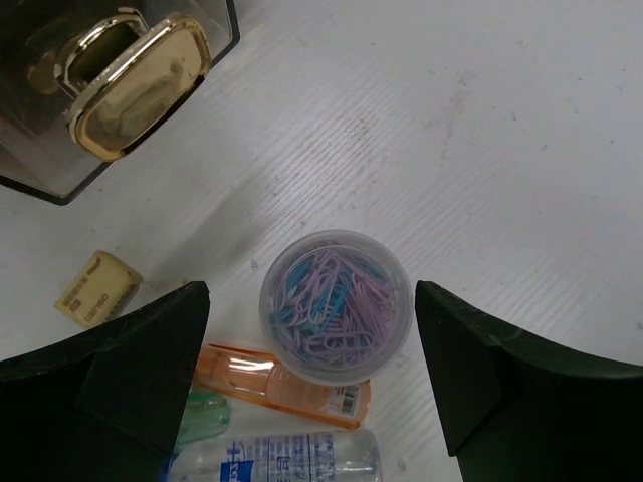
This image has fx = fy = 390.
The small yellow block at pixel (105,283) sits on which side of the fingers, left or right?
left

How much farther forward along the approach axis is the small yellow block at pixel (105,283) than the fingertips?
approx. 0.8 inches

